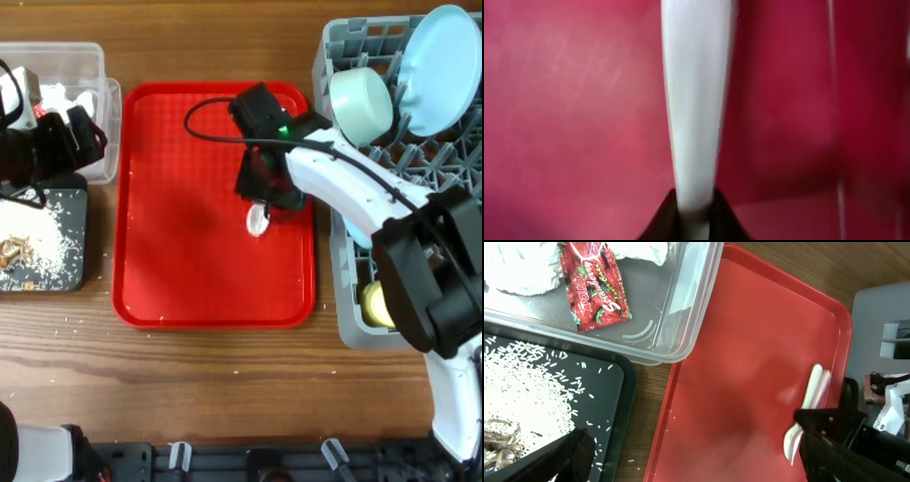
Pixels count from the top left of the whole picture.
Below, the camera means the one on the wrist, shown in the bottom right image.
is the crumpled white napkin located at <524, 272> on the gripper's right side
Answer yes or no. no
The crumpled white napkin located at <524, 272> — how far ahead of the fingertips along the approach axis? around 13.5 centimetres
